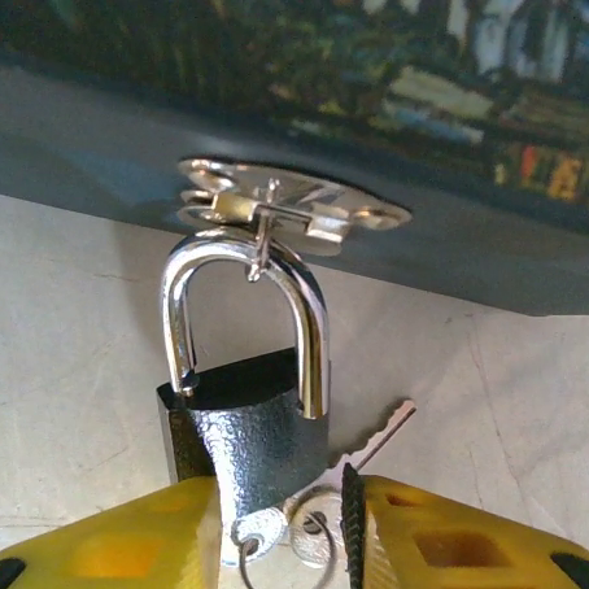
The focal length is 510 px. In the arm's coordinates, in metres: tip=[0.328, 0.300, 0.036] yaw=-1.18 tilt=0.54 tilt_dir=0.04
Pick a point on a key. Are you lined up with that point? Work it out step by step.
Key: pixel (273, 526)
Where the gripper would land: (282, 501)
Gap right in the picture ≈ 0.001 m
Gap up in the picture ≈ -0.010 m
Picture right, in the arm's axes = (cos(yaw), sin(yaw)) = (cos(-1.18), sin(-1.18)) = (0.381, -0.925)
Picture up, in the arm's axes = (-sin(yaw), cos(yaw)) = (0.925, 0.381)
Move = gap right * picture right + gap up * picture up = 0.001 * (0.381, -0.925) + (-0.010) * (0.925, 0.381) = (-0.009, -0.005) m
Target = tip + move = (0.328, 0.300) + (-0.009, -0.005) = (0.319, 0.295) m
Distance to move = sqrt((-0.009)^2 + (-0.005)^2) = 0.010 m
Lined up (within 0.02 m)? 0.010 < 0.02, so yes
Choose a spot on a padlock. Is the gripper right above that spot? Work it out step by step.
Padlock: pixel (251, 435)
Where the gripper would land: (282, 501)
Gap right in the picture ≈ -0.006 m
Gap up in the picture ≈ 0.014 m
Picture right, in the arm's axes = (cos(yaw), sin(yaw)) = (cos(-1.18), sin(-1.18)) = (0.381, -0.925)
Picture up, in the arm's axes = (-sin(yaw), cos(yaw)) = (0.925, 0.381)
Move = gap right * picture right + gap up * picture up = -0.006 * (0.381, -0.925) + 0.014 * (0.925, 0.381) = (0.011, 0.011) m
Target = tip + move = (0.328, 0.300) + (0.011, 0.011) = (0.339, 0.311) m
Distance to move = sqrt(0.011^2 + 0.011^2) = 0.016 m
Lined up (within 0.02 m)? 0.016 < 0.02, so yes
